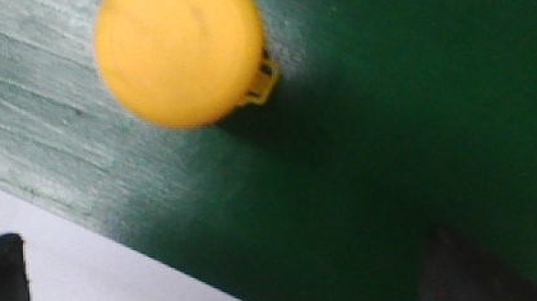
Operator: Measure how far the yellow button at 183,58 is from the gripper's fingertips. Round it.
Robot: About 4 cm
